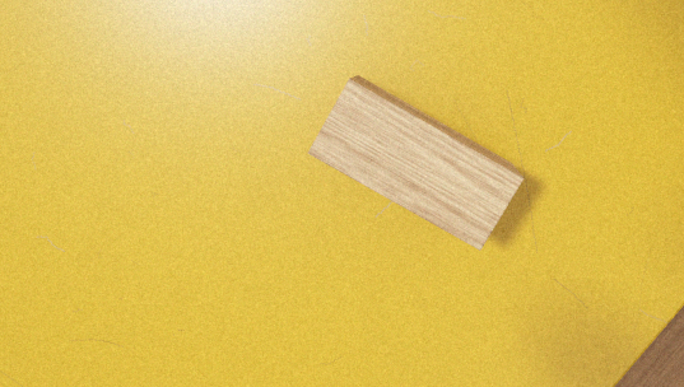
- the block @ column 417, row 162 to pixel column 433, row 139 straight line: 13 millimeters
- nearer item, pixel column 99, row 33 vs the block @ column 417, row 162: the block @ column 417, row 162
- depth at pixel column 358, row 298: 392 millimeters
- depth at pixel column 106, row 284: 406 millimeters
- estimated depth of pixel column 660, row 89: 355 millimeters
